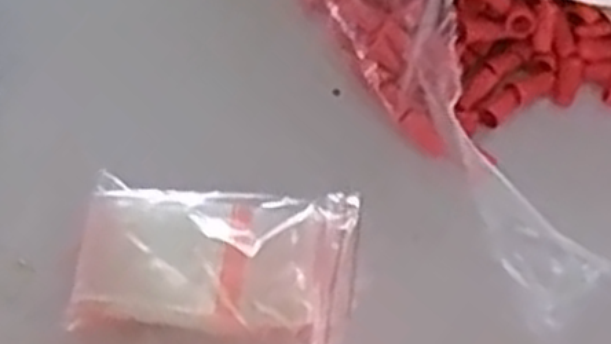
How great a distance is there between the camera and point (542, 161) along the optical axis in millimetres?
490

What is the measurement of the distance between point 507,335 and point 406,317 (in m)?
0.043

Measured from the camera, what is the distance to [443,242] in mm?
474

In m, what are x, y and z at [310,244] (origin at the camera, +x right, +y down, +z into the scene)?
(0.002, 0.029, 0.436)

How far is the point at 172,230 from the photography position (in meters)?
0.441

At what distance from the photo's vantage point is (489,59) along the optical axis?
0.504 m

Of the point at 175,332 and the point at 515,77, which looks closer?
the point at 175,332

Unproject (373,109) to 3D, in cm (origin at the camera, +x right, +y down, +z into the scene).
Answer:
(3.2, -2.9, 50.1)

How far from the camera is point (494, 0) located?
0.497 metres

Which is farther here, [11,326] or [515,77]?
[515,77]

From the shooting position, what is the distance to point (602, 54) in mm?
506

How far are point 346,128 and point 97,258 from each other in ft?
0.446

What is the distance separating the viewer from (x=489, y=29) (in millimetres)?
500

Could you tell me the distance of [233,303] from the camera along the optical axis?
1.420 ft

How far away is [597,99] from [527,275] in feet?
0.368

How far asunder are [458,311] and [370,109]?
101mm

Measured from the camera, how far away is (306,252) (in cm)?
43.6

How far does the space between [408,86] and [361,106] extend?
1.07 inches

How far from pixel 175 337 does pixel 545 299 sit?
0.149m

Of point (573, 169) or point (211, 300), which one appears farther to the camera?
point (573, 169)

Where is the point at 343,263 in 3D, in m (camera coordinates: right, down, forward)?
(0.015, 0.037, 0.431)
